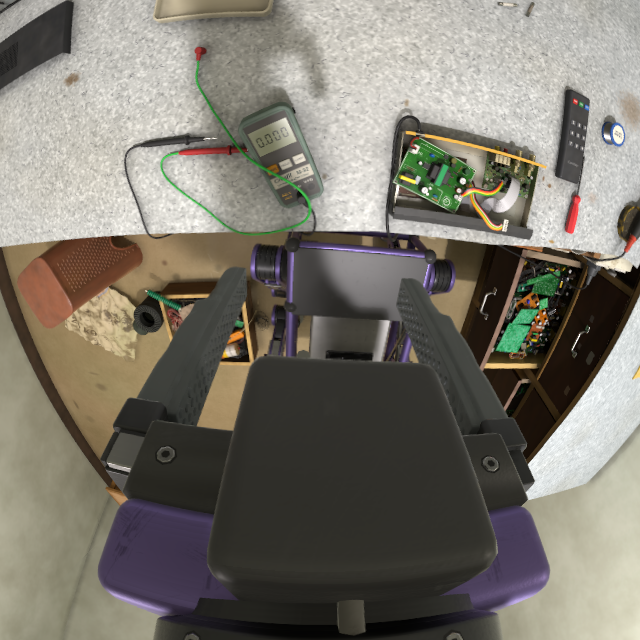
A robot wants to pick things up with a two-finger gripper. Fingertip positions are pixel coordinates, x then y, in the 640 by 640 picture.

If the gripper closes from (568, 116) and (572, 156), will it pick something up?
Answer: No

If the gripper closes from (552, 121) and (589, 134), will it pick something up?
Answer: Yes

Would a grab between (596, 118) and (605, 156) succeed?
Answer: No

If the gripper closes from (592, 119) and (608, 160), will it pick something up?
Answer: No

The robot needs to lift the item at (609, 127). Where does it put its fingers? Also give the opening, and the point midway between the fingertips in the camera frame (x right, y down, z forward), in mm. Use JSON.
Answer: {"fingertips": [[609, 115], [610, 150]], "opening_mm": 62, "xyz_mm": [486, -312, 311]}

